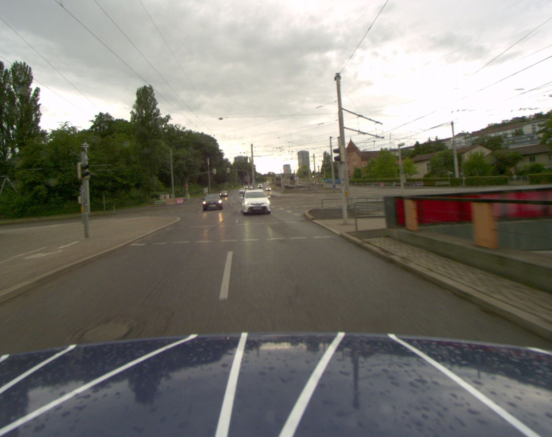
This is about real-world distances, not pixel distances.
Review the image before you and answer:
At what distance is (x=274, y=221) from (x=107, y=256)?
7.86m

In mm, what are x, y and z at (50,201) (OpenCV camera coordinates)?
(-34432, -2395, 39987)

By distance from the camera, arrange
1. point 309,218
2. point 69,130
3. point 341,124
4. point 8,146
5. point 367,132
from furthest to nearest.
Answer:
point 8,146, point 69,130, point 367,132, point 341,124, point 309,218

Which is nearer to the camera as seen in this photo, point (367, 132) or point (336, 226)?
point (336, 226)

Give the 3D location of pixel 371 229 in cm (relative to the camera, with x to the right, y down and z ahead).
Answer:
(303, 31, 983)

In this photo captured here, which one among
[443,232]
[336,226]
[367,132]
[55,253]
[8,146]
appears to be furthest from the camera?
[8,146]

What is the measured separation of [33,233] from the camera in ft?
51.3

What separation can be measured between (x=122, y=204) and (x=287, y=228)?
43.1 m

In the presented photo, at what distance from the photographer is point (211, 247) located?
8.34 m

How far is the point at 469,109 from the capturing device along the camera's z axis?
1788 cm

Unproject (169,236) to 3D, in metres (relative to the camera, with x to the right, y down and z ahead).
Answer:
(-4.14, 0.68, 10.71)

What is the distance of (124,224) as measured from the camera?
52.7 ft

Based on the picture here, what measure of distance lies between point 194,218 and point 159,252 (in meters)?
10.5

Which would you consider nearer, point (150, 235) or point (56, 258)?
point (56, 258)

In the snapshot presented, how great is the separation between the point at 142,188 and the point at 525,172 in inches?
2669

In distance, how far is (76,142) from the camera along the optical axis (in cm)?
4142

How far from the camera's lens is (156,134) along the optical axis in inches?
1909

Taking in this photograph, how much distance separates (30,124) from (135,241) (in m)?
65.3

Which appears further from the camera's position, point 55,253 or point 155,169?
point 155,169

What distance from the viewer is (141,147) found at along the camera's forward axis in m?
45.5

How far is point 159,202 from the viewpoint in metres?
45.1

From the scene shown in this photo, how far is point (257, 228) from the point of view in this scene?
11.4 m

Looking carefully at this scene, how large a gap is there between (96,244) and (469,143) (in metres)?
92.2
